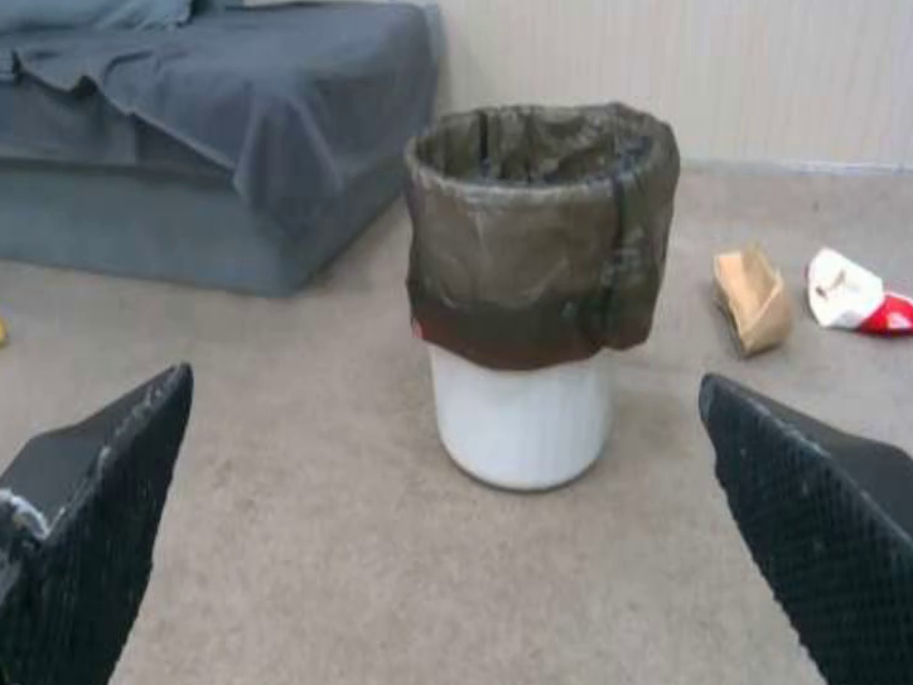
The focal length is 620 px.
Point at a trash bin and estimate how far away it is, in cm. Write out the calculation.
Location: (534, 293)
Edges: (407, 296), (657, 298)
Apparent span = sqrt((657 - 407)^2 + (298 - 296)^2) = 250 px
True span ≈ 23.7 cm
Distance from the camera = focal length * true span / apparent span = 620 * 23.7 / 250 = 58.8 cm
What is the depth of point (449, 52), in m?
1.555
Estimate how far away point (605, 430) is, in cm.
67.1
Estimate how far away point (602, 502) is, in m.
0.641
